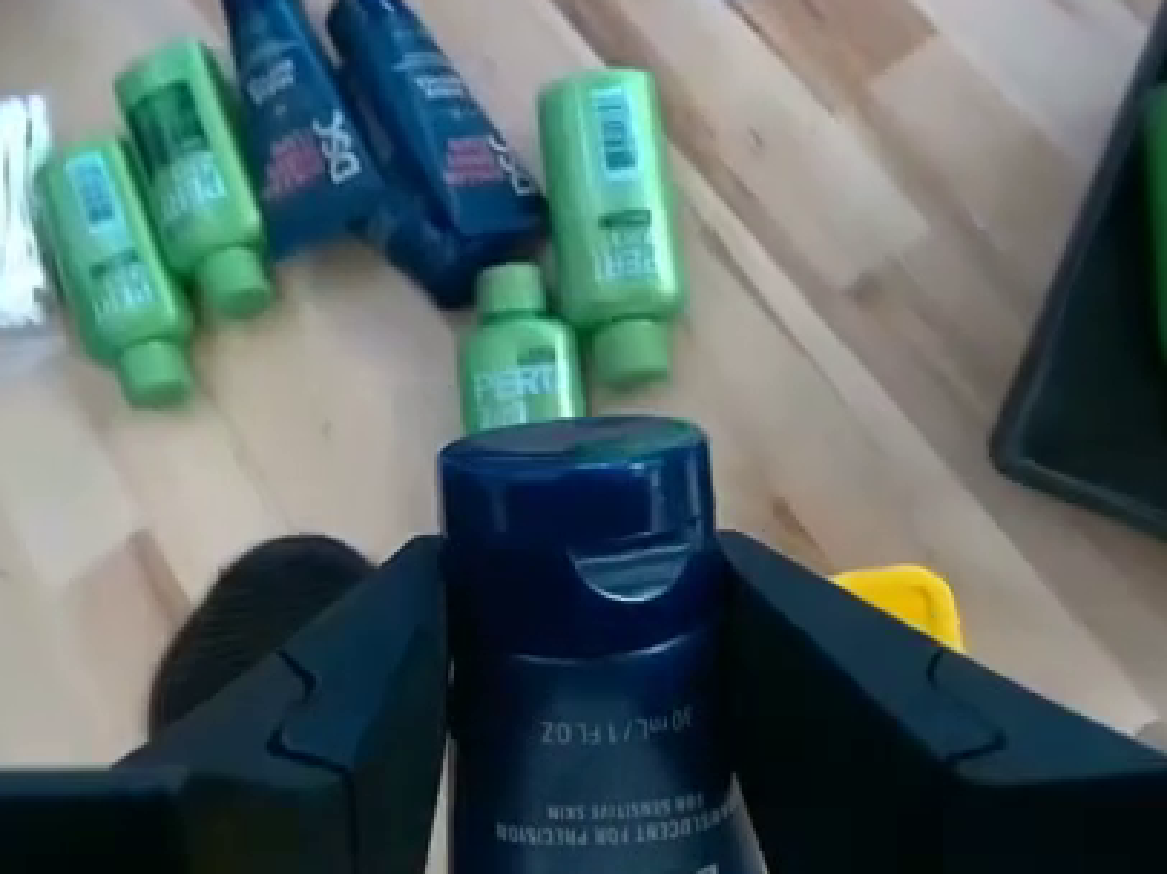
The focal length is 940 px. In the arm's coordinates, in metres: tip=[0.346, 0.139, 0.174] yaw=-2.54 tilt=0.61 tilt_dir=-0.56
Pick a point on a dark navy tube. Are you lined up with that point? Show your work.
Dark navy tube: at (602, 835)
Spot straight below the gripper: (592, 564)
Error right in the picture ≈ 0.004 m
Error up in the picture ≈ -0.026 m
Picture right, in the arm's axes = (cos(yaw), sin(yaw)) = (cos(-2.54), sin(-2.54)) = (-0.824, -0.566)
Picture up, in the arm's axes = (-sin(yaw), cos(yaw)) = (0.566, -0.824)
Move = error right × picture right + error up × picture up = 0.004 × (-0.824, -0.566) + (-0.026) × (0.566, -0.824) = (-0.018, 0.019) m
New position = tip + move = (0.346, 0.139) + (-0.018, 0.019) = (0.328, 0.158) m
Length of the move = √((-0.018)² + 0.019²) = 0.026 m
Lined up (within 0.02 m)? 0.026 ≥ 0.02, so no
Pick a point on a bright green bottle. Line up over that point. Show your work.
Bright green bottle: at (518, 357)
Spot straight below the gripper: (592, 564)
Error right in the picture ≈ -0.049 m
Error up in the picture ≈ 0.064 m
Picture right, in the arm's axes = (cos(yaw), sin(yaw)) = (cos(-2.54), sin(-2.54)) = (-0.824, -0.566)
Picture up, in the arm's axes = (-sin(yaw), cos(yaw)) = (0.566, -0.824)
Move = error right × picture right + error up × picture up = -0.049 × (-0.824, -0.566) + 0.064 × (0.566, -0.824) = (0.077, -0.025) m
New position = tip + move = (0.346, 0.139) + (0.077, -0.025) = (0.423, 0.114) m
Length of the move = √(0.077² + (-0.025)²) = 0.081 m
Lined up to begin with (within 0.02 m)? 0.081 ≥ 0.02, so no
